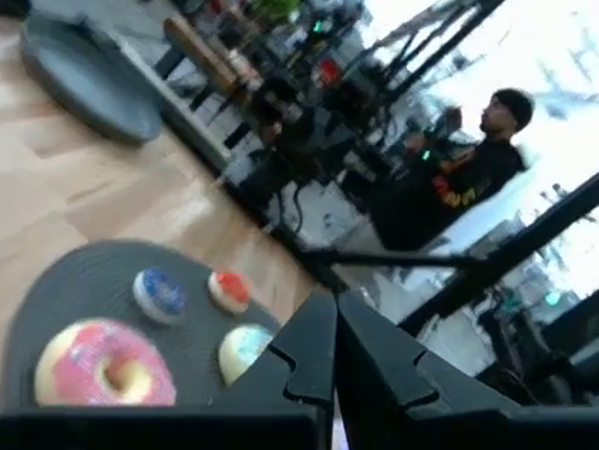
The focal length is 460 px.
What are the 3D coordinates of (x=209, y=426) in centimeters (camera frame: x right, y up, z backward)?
(-0.7, -1.5, -3.4)

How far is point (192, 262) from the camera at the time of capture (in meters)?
0.498

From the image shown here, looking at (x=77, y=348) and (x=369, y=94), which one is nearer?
(x=77, y=348)

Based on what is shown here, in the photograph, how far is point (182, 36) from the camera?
1751 mm

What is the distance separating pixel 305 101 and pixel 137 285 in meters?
0.332

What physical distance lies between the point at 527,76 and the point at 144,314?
13.355 ft

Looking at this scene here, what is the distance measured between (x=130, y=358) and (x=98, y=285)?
92mm

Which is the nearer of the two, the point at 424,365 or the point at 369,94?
the point at 424,365

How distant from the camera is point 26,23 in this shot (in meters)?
0.542

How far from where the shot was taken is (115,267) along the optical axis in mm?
386

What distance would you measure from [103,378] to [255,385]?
0.763 ft

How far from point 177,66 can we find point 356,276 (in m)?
1.380

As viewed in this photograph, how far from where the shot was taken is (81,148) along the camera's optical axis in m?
0.479

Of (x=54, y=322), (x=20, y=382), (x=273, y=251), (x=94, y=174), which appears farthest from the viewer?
(x=273, y=251)

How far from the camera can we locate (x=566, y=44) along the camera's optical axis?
11.632 ft

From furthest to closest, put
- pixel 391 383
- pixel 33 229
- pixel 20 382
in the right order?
1. pixel 33 229
2. pixel 20 382
3. pixel 391 383

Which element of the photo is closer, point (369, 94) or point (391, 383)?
point (391, 383)

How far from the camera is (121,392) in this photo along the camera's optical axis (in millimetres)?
266

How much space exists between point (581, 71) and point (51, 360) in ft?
13.921

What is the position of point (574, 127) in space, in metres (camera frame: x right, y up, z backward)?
(2.126, 0.754, -3.573)

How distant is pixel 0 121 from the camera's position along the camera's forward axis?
15.74 inches

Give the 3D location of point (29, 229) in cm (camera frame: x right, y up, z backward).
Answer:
(-20.0, -0.4, -33.7)

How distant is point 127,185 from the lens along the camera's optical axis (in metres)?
0.501
